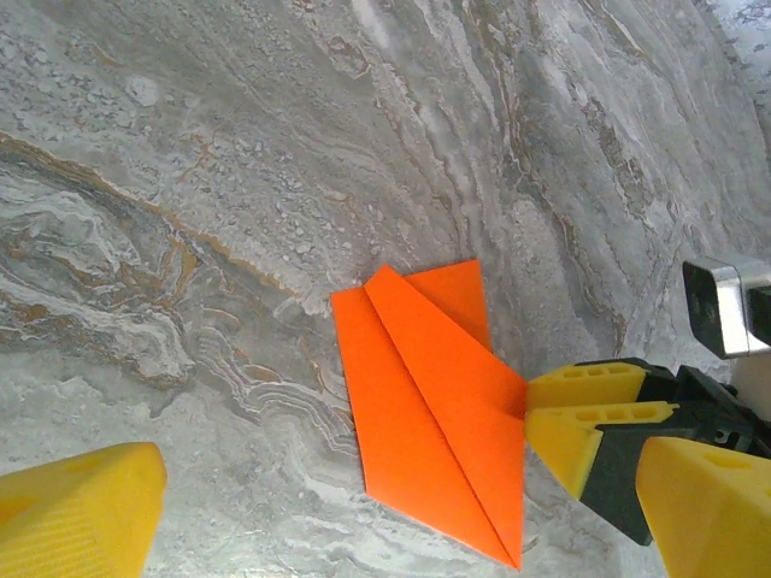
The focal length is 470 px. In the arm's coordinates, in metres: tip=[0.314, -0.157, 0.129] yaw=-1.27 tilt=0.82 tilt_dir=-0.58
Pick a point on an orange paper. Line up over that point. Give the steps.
Orange paper: at (437, 403)
Where the gripper would land: (212, 390)
Gap right in the image ≈ 0.114 m
Gap up in the image ≈ -0.018 m
Image right, in the arm's axes = (cos(yaw), sin(yaw)) = (cos(-1.27), sin(-1.27)) = (0.296, -0.955)
Image up, in the arm's axes = (-sin(yaw), cos(yaw)) = (0.955, 0.296)
Move = gap right * image right + gap up * image up = 0.114 * (0.296, -0.955) + (-0.018) * (0.955, 0.296) = (0.017, -0.114) m
New position = tip + move = (0.314, -0.157) + (0.017, -0.114) = (0.331, -0.271) m
Length of the move = sqrt(0.017^2 + (-0.114)^2) = 0.115 m
Lined up already (within 0.02 m)? 0.115 >= 0.02, so no
